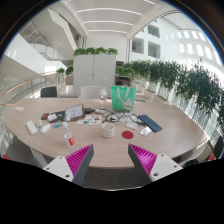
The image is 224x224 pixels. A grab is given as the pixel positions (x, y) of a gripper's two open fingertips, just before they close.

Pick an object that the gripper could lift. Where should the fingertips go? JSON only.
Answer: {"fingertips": [[60, 127], [71, 128]]}

